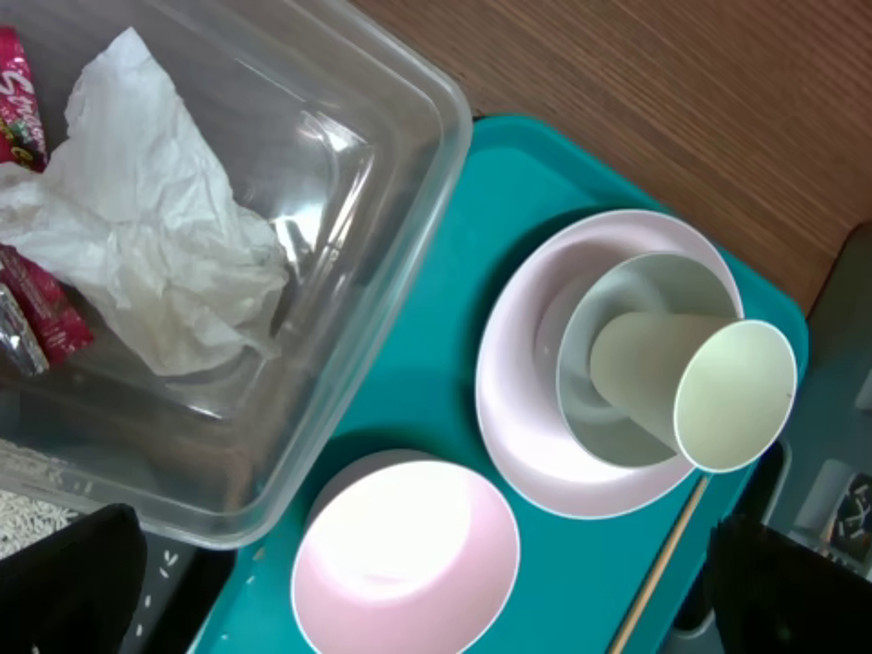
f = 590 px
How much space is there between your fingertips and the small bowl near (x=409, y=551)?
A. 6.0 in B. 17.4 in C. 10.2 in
C.
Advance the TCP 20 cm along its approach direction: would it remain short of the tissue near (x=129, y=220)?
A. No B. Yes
A.
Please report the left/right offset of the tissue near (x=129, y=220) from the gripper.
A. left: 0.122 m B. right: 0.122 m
A.
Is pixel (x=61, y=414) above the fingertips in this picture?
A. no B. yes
B.
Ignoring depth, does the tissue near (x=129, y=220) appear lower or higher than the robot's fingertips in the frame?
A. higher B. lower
A.
